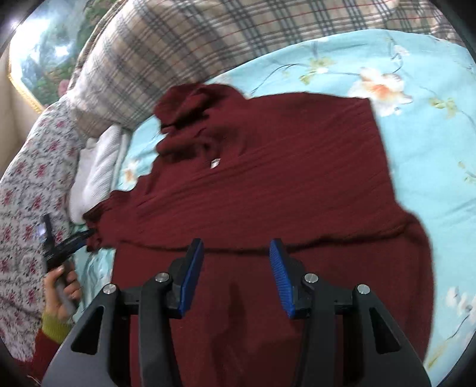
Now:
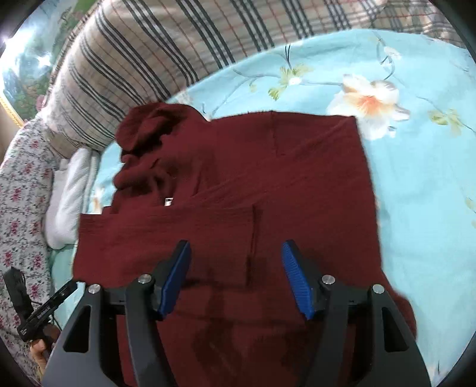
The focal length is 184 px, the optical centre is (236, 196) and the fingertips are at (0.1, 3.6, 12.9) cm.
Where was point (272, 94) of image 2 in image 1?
[304, 79]
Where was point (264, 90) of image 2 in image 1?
[295, 76]
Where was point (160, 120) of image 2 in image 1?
[202, 97]
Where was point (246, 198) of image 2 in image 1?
[280, 160]
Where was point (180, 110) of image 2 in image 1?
[220, 89]
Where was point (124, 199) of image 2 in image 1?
[165, 165]
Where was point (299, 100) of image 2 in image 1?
[326, 85]
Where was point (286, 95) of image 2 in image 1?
[315, 81]
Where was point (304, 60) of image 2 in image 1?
[328, 54]
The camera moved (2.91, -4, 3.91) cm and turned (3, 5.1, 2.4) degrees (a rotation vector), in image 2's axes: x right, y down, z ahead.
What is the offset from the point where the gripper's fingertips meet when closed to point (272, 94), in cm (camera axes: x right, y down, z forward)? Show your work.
Match in image 1: (304, 79)
Lens distortion: too large to triangulate
Depth by eye ≈ 21.3 cm
Right of the camera ≈ 4.8 cm
Down from the camera ≈ -13.4 cm
Offset = (right, down, depth) - fingertips = (4.8, -13.4, 21.3) - (0.1, 3.6, 12.9) = (4.7, -17.0, 8.4) cm
Between the fingers? no
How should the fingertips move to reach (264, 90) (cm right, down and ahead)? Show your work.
Match in image 1: (295, 76)
Lens distortion: too large to triangulate
Depth by eye ≈ 22.4 cm
Right of the camera ≈ 3.8 cm
Down from the camera ≈ -14.7 cm
Offset = (right, down, depth) - fingertips = (3.8, -14.7, 22.4) - (0.1, 3.6, 12.9) = (3.7, -18.3, 9.5) cm
Between the fingers? no
